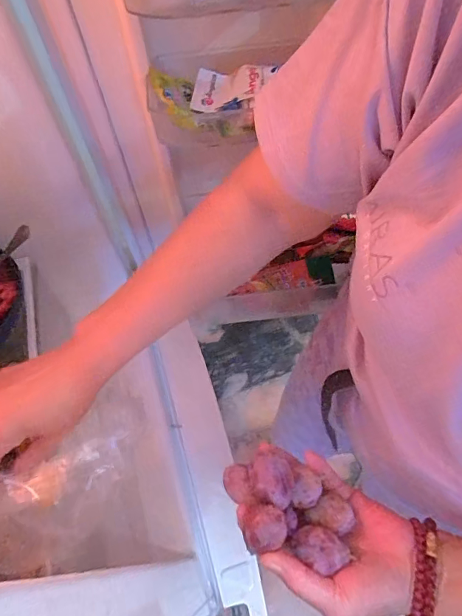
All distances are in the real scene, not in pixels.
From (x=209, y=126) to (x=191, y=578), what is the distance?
1.718 feet

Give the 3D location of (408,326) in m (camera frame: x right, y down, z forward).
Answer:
(0.106, 0.010, 0.261)

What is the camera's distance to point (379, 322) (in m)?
0.296

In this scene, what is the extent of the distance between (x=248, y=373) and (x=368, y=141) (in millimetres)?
1201

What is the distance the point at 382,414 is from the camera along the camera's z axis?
1.277 ft

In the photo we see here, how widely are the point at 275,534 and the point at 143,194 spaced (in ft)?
1.405

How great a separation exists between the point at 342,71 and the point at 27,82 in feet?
1.093

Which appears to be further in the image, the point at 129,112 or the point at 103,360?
the point at 129,112

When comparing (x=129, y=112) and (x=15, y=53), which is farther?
(x=129, y=112)

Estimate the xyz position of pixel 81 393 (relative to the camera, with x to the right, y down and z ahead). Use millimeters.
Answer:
(-126, 70, 372)

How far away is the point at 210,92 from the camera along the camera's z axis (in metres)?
0.396

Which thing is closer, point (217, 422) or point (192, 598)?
point (192, 598)

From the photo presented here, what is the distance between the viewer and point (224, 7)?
290 millimetres

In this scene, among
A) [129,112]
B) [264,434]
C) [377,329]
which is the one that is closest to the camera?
[377,329]

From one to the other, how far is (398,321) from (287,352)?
1.182 metres

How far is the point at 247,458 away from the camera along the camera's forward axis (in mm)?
1274

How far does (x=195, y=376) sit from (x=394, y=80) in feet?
1.975

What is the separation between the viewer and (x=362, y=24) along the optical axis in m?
0.220

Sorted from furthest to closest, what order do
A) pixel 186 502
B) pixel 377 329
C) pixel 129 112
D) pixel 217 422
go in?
1. pixel 217 422
2. pixel 186 502
3. pixel 129 112
4. pixel 377 329

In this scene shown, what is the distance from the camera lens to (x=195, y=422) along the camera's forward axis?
716 millimetres

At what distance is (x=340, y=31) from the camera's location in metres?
0.238

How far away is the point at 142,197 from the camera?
580 mm

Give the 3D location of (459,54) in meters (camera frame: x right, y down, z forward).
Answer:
(0.103, -0.114, 0.185)
